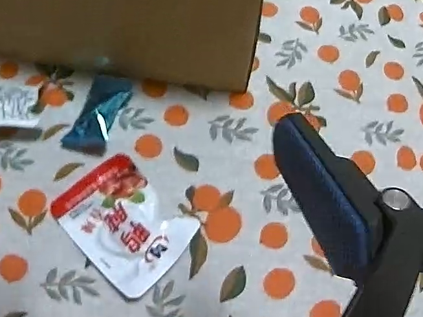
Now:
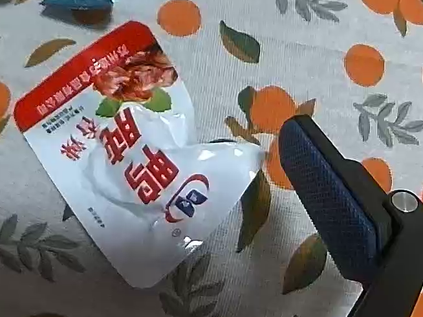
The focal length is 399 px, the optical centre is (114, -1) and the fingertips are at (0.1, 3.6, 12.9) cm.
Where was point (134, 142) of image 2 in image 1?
[124, 220]
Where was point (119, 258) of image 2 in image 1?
[120, 284]
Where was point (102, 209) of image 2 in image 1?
[108, 258]
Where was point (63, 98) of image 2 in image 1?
[81, 198]
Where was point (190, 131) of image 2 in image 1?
[156, 213]
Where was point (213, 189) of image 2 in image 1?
[171, 243]
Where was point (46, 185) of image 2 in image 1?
[74, 249]
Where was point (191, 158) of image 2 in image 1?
[157, 227]
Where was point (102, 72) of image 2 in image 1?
[103, 182]
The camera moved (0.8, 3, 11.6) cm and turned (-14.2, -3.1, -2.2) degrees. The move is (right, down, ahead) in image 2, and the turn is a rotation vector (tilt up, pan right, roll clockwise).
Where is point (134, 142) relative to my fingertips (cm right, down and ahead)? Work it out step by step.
Match in image 1: (124, 220)
Lens distortion: too large to triangulate
Estimated depth ≈ 13.6 cm
Right of the camera ≈ 0.7 cm
Down from the camera ≈ 5.1 cm
From the fingertips = (right, down, depth) - fingertips = (0.7, 5.1, 13.6) - (0.1, 3.6, 12.9) = (0.6, 1.5, 0.7) cm
Between the fingers? maybe
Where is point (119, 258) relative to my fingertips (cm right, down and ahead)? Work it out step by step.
Match in image 1: (120, 284)
Lens distortion: too large to triangulate
Estimated depth ≈ 12.1 cm
Right of the camera ≈ 0.2 cm
Down from the camera ≈ 9.3 cm
From the fingertips = (right, down, depth) - fingertips = (0.2, 9.3, 12.1) - (0.1, 3.6, 12.9) = (0.1, 5.7, -0.8) cm
Between the fingers? no
